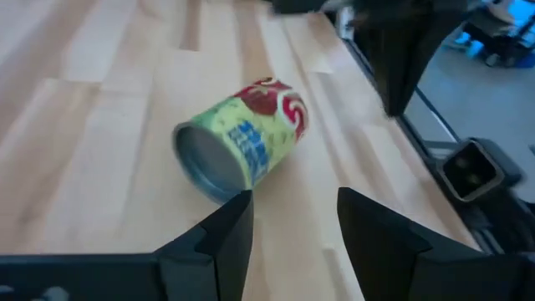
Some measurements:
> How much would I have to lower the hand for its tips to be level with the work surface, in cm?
8.7cm
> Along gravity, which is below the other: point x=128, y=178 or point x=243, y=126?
point x=128, y=178
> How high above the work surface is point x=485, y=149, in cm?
5.6cm
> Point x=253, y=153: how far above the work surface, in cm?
5.8cm
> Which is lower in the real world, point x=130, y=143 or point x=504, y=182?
point x=130, y=143
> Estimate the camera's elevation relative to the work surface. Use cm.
17.7cm
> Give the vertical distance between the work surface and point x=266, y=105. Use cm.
6.7cm
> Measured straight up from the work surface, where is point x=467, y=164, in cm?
3.7cm
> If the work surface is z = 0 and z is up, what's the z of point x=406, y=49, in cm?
11.4cm
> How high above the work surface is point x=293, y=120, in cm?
5.8cm
